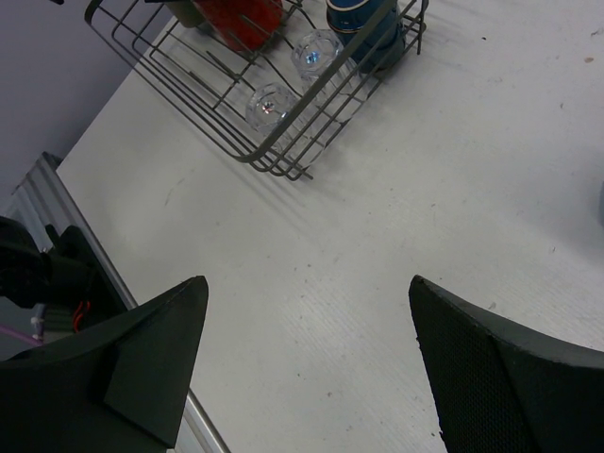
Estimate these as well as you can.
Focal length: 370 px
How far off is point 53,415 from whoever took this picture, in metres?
0.06

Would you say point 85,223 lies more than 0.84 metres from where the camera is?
Nope

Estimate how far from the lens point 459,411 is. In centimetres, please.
10

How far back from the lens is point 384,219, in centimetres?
36

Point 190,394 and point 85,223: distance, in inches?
13

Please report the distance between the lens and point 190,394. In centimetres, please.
39

